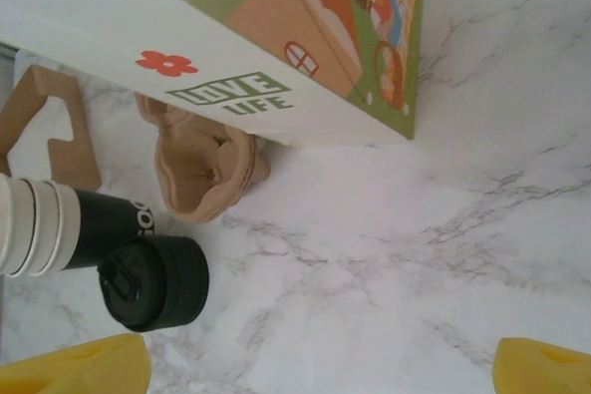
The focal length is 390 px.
Query: need to line the fingers up with the brown cup carrier located at (209, 161), which way, left or right?
Result: It's left for the brown cup carrier located at (209, 161).
Query: How far does the hand have to reach forward to get level with the brown cup carrier located at (209, 161)? Give it in millimetres.
Result: Estimated 285 millimeters.
